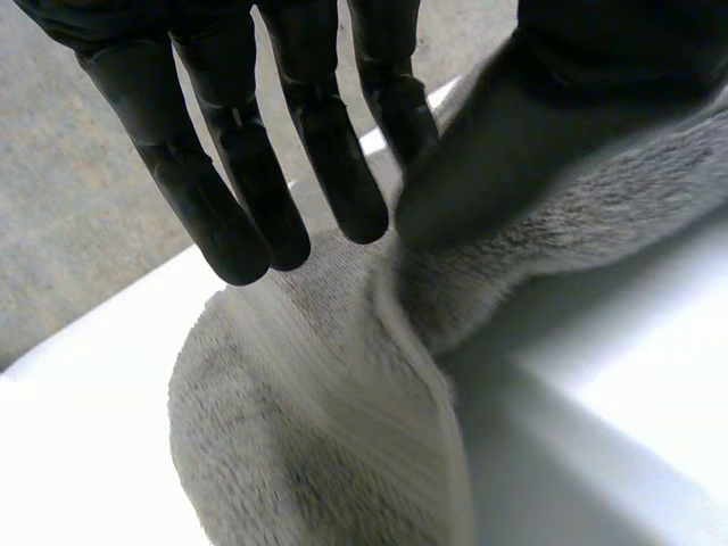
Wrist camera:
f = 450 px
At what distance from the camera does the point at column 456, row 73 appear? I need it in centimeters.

75 centimeters.

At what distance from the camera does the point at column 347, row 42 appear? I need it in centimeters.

67 centimeters.

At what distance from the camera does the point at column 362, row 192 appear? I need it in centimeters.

15 centimeters.

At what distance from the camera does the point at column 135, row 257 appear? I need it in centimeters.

64 centimeters.

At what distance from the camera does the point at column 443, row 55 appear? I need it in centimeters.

73 centimeters.

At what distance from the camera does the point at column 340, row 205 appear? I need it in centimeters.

15 centimeters.

